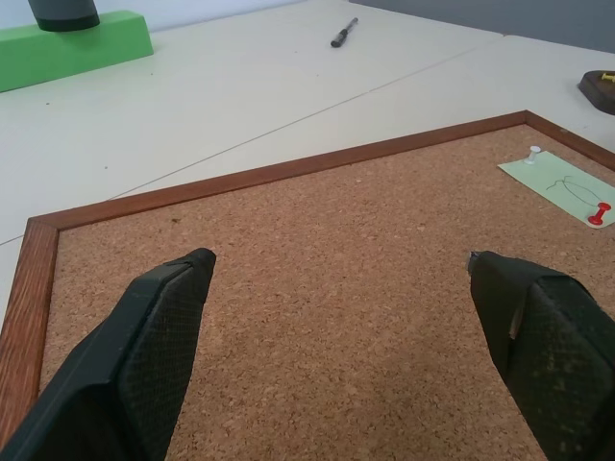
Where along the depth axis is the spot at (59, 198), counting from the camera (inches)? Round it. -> 10 inches
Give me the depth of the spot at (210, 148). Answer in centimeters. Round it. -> 32 centimeters
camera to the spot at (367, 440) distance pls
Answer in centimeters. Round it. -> 13 centimeters
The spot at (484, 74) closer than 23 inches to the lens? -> Yes
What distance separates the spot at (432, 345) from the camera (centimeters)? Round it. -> 16 centimeters
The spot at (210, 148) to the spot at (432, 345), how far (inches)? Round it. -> 9 inches
